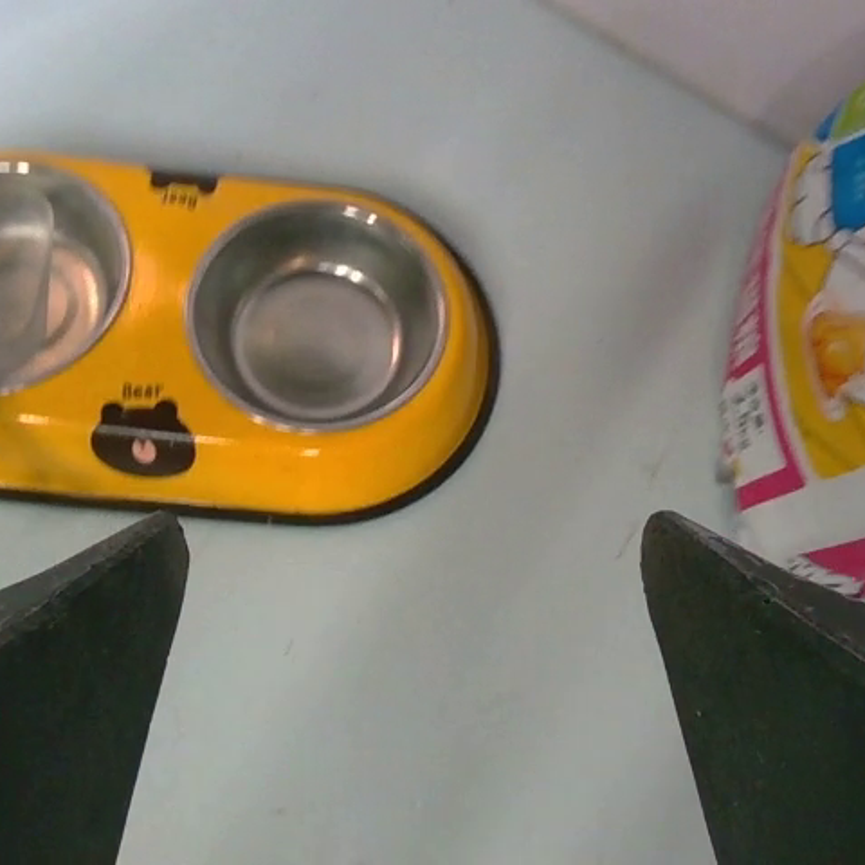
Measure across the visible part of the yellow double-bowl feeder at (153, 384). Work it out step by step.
Physical span ≈ 18.6 cm
Edge pixels: (141, 506), (175, 173)
Span in the image = √((175 - 141)² + (506 - 173)²) = 335 px
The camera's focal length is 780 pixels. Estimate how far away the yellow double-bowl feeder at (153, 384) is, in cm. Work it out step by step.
Distance = focal length · physical span / span in the image = 780 · 18.6 / 335 = 43.3 cm
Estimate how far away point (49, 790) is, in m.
0.096
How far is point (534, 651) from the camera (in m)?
0.407
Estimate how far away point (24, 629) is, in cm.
9.0
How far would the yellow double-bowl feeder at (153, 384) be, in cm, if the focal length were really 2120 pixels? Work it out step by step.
Distance = focal length · physical span / span in the image = 2120 · 18.6 / 335 = 117.7 cm
